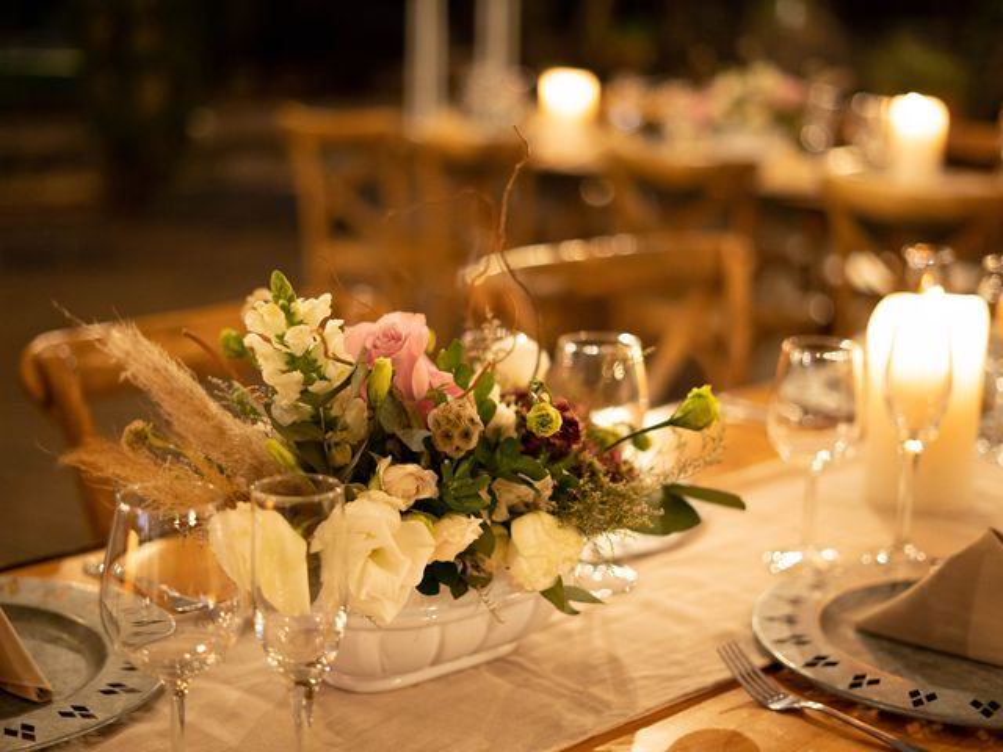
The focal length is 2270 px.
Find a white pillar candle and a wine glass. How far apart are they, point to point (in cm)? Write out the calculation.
White pillar candle: at (959, 408), depth ≈ 187.8 cm
Wine glass: at (607, 406), depth ≈ 174.6 cm
Difference across the image ≈ 29.8 cm
Depth difference = 187.8 − 174.6 = 13.2 cm
Distance = √(difference across the image² + depth difference²) = √(29.8² + 13.2²) = 32.6 cm
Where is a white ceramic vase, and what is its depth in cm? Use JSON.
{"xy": [436, 638], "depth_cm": 151.6}
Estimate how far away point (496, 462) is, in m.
1.478
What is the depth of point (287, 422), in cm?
145.8
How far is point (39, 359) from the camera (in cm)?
200.1
